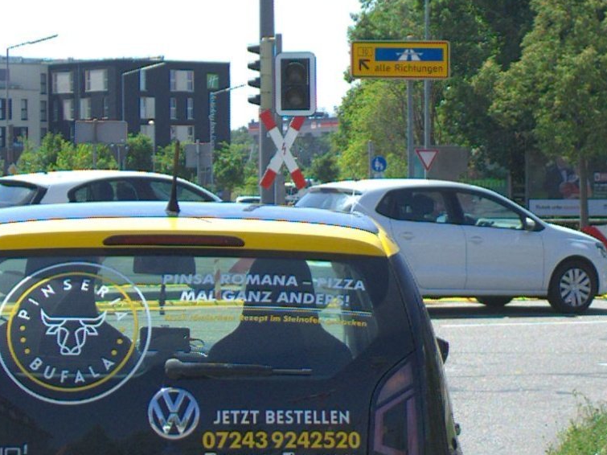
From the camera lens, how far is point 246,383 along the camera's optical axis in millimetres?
7052

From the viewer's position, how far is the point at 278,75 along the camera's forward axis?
43.4m

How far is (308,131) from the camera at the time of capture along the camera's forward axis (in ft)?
142

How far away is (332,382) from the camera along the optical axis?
6615 millimetres

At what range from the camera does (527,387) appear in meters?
20.9

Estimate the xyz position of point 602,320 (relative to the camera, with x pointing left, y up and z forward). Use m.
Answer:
(-3.10, -0.96, 28.79)

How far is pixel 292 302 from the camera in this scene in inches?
262

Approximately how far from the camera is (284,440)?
6569 millimetres

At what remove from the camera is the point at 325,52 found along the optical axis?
142 ft

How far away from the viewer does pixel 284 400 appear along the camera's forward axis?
259 inches
